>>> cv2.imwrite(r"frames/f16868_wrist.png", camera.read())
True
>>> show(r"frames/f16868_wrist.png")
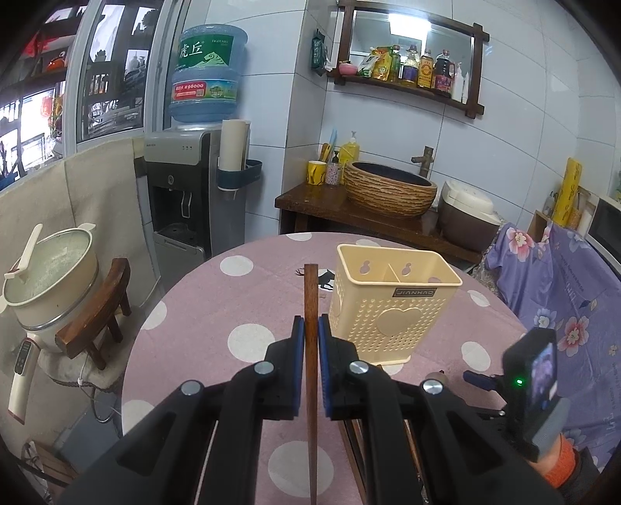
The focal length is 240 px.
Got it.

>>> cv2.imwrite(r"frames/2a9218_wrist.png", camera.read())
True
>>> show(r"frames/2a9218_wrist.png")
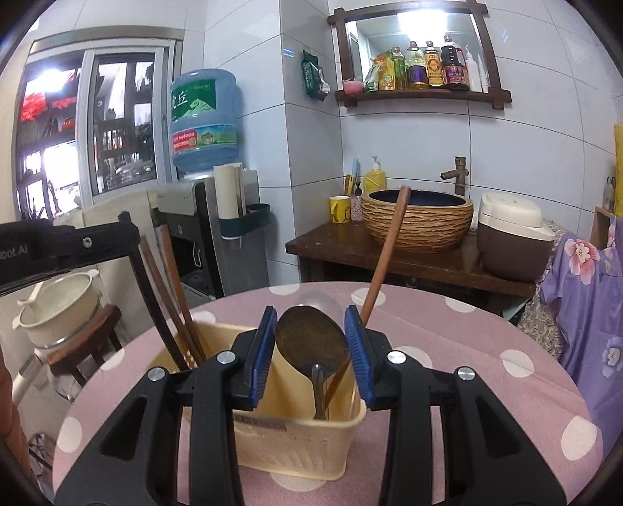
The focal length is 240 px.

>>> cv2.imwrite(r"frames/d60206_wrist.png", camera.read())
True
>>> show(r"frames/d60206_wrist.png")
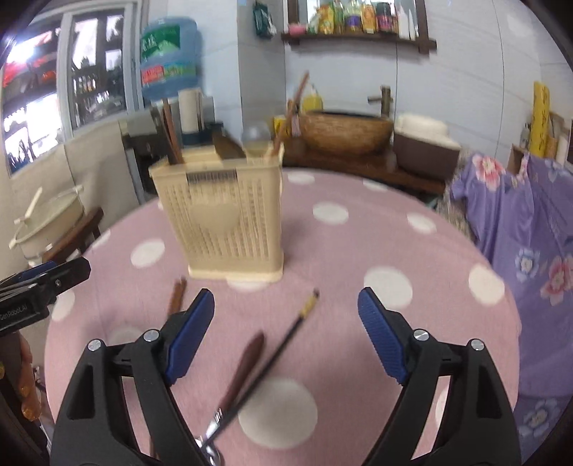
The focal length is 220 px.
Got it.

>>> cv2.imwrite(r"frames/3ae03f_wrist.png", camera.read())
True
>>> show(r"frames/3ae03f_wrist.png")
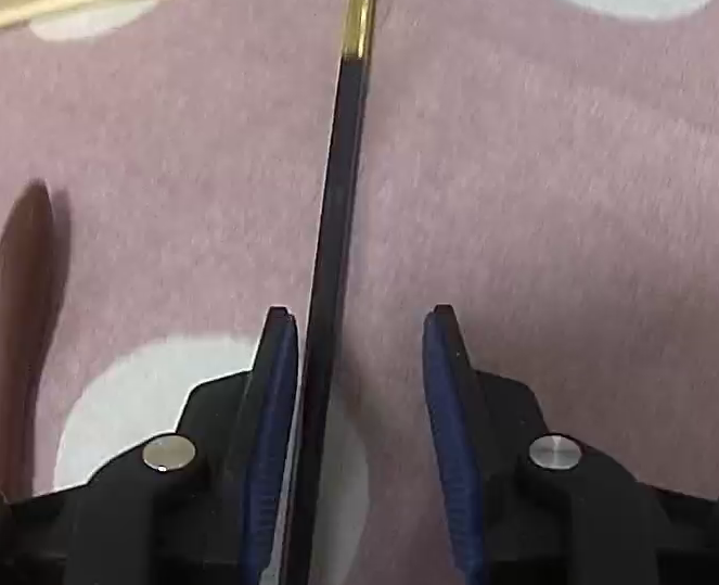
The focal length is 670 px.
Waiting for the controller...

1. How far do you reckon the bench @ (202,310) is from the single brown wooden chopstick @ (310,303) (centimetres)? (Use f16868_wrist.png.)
30.0
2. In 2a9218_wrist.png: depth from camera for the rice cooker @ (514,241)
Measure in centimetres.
40.0
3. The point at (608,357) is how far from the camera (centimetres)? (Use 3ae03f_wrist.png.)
13.6
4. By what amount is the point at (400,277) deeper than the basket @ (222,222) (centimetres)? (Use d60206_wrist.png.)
4.1
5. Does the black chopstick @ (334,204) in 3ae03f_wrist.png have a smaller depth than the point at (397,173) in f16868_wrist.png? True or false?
True
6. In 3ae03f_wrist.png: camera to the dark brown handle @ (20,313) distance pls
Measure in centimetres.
14.9
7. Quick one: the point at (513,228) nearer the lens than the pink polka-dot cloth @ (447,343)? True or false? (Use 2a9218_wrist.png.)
False
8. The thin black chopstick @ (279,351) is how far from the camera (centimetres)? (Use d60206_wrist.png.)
19.7
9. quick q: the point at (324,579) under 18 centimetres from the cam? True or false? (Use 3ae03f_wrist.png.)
True
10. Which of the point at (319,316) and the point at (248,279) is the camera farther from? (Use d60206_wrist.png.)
point at (248,279)
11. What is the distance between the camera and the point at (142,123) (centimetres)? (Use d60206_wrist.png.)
69.5
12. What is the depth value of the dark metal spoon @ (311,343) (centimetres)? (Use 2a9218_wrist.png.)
11.8
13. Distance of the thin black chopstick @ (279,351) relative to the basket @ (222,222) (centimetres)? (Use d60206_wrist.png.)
14.8
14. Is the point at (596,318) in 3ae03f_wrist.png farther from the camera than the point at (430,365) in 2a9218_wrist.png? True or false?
False
